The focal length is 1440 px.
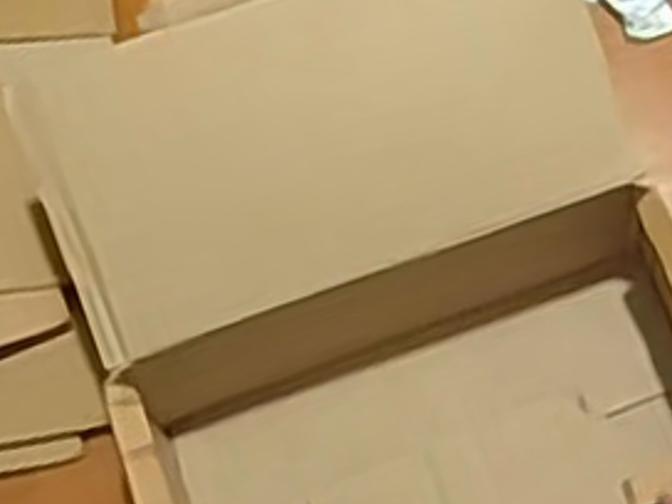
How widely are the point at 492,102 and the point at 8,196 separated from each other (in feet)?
0.861

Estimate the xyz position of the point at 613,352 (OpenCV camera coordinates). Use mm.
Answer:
(145, 52, 742)

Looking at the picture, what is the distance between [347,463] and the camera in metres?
0.748

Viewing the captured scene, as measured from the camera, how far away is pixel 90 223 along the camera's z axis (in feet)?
2.222

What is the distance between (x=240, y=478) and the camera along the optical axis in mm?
750

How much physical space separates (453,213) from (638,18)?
18.4cm

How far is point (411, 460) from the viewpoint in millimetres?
745

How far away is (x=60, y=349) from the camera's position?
76.5cm

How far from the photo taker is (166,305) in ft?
2.250

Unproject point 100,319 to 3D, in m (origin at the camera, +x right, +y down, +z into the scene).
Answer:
(-0.107, 0.031, 0.683)

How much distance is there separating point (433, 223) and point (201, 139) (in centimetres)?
11.6

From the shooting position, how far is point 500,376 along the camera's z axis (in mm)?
752

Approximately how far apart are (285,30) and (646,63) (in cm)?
22.3

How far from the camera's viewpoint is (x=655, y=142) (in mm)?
774

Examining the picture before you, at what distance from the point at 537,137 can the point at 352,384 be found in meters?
0.172

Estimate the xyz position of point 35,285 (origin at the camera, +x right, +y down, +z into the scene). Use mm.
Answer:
(-152, 17, 767)

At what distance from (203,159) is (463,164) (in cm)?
12.1

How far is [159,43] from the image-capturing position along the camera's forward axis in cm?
67.2
